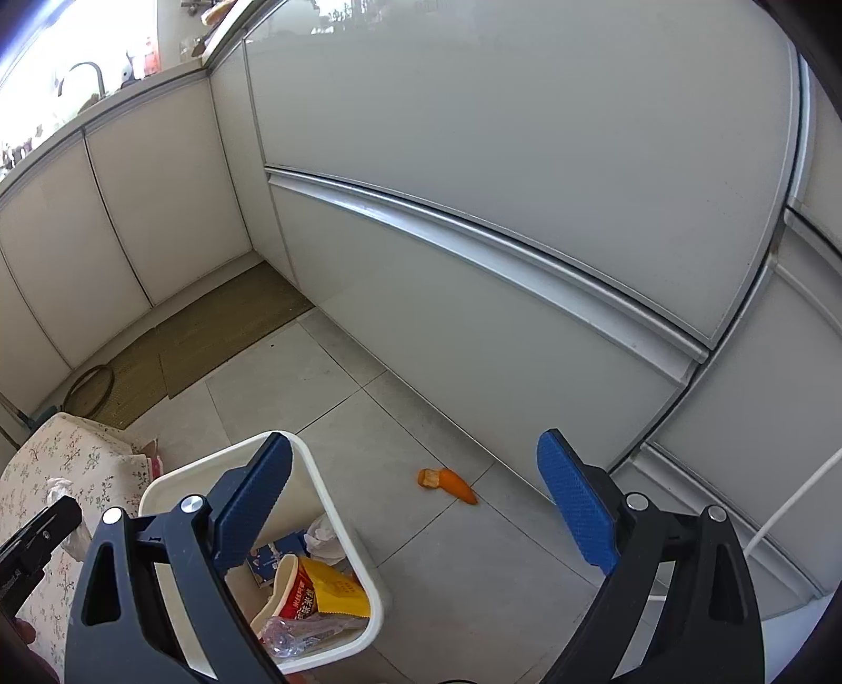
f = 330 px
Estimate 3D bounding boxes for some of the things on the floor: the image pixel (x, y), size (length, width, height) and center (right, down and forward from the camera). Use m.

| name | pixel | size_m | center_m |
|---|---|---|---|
| orange carrot piece | [445, 479] | [0.102, 0.035, 0.021] | [0.047, 0.235, 0.500] |

